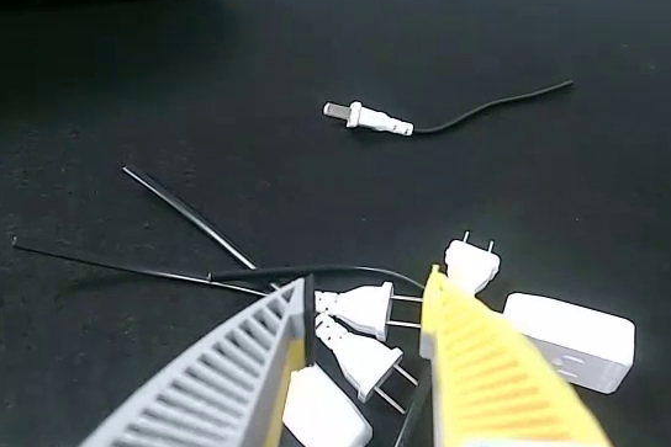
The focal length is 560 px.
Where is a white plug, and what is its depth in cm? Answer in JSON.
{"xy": [320, 415], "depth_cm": 20.5}
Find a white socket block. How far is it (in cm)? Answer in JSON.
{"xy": [585, 342], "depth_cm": 21.9}
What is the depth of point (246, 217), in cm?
28.6
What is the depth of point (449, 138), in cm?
33.8
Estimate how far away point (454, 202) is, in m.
0.304
